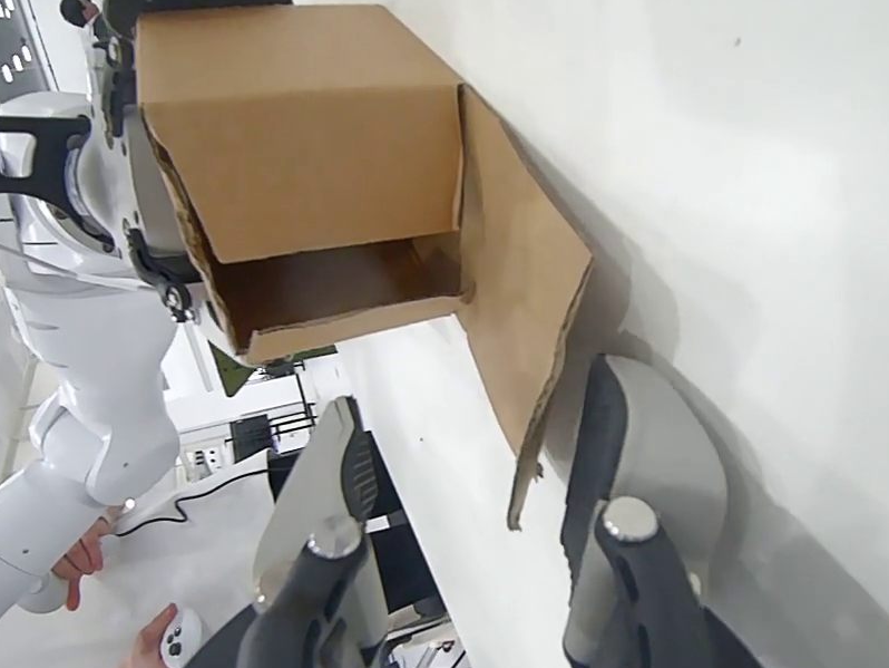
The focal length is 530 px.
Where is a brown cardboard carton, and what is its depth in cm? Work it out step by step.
Location: (347, 193)
Opposite edges: (275, 358), (453, 73)
Apparent size = sqrt((453 - 275)**2 + (358 - 73)**2) = 336 px
Actual size ~ 9.5 cm
Depth = focal length * actual size / apparent size = 530 * 9.5 / 336 = 15.0 cm
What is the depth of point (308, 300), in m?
0.168
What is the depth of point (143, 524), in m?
0.773
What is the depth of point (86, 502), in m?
0.469
